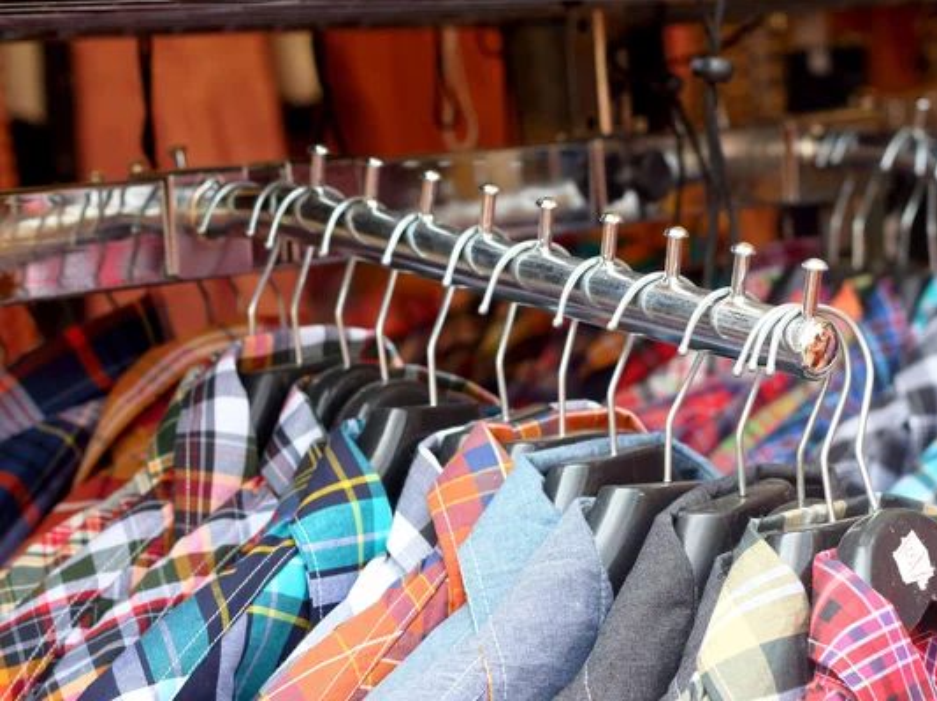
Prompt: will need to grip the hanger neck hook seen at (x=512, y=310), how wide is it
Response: around 4.2 centimeters

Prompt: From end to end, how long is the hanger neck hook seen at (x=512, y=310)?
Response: around 11.2 centimeters

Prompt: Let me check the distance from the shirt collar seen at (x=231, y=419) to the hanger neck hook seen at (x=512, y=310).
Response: around 17.6 centimeters

